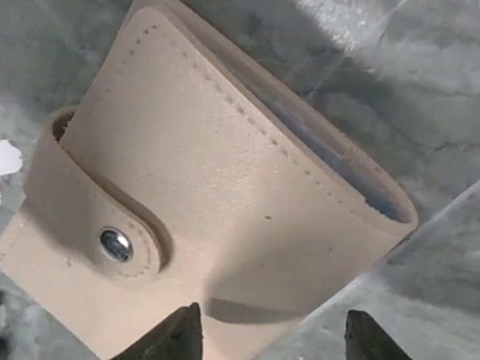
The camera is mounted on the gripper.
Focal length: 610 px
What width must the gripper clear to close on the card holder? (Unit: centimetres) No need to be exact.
8
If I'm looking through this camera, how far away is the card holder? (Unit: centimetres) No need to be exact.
13
